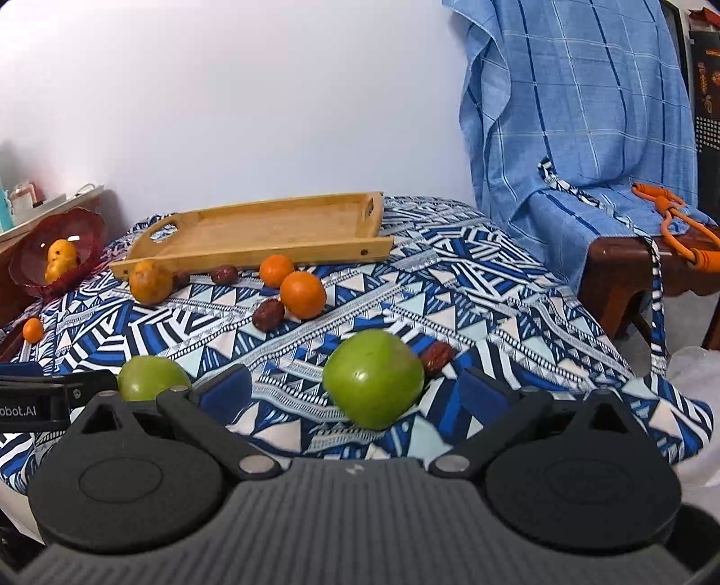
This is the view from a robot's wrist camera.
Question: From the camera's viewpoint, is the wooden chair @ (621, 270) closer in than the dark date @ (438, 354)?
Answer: no

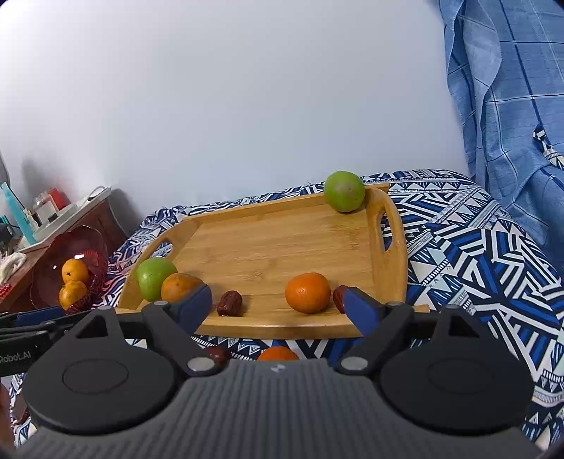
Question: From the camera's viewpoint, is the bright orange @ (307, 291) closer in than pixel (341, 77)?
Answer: yes

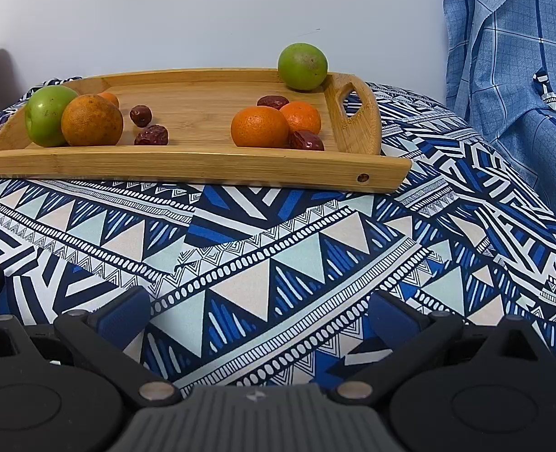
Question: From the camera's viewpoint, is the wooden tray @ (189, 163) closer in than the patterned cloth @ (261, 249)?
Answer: no

